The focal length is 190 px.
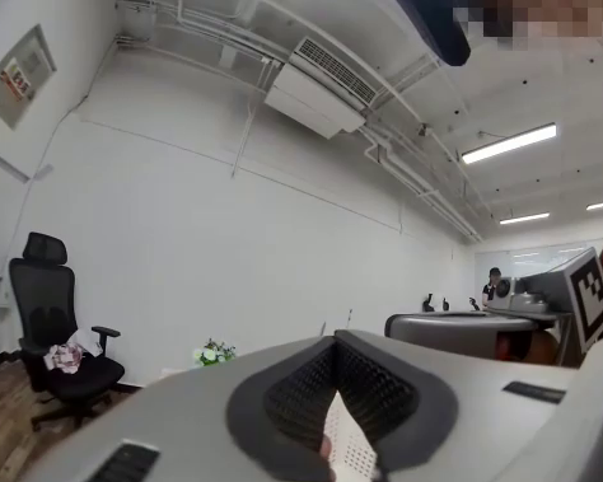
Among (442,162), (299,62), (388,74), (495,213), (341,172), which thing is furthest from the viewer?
(495,213)

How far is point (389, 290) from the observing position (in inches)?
99.58

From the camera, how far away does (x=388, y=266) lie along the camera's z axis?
2578mm

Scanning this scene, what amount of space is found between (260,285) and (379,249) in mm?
1701

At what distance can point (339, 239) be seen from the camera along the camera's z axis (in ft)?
7.180

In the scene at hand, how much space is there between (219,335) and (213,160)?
4.875 feet

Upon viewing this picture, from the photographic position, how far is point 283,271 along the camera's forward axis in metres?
1.813

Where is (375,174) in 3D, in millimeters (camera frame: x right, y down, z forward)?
(1110, -1013, 2659)

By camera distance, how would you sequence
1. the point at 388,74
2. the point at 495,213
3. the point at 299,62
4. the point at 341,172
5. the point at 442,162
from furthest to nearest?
1. the point at 495,213
2. the point at 442,162
3. the point at 341,172
4. the point at 388,74
5. the point at 299,62

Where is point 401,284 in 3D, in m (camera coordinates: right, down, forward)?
(1.538, 0.688, 2.684)

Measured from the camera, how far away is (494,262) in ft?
12.017

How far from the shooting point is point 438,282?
334.0 cm

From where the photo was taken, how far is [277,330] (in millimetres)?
1719

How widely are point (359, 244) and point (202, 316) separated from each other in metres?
1.861

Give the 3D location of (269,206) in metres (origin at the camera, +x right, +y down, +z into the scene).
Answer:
(-0.311, -0.327, 1.813)

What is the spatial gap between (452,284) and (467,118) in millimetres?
3720

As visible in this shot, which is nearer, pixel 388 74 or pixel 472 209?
pixel 388 74

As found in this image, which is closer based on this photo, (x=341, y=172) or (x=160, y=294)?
(x=160, y=294)

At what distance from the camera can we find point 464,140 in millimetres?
2097

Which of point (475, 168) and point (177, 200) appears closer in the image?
point (177, 200)

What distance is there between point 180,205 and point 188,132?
66.7cm

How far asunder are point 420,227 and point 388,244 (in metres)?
1.118

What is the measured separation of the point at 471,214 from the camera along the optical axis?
3.995 m
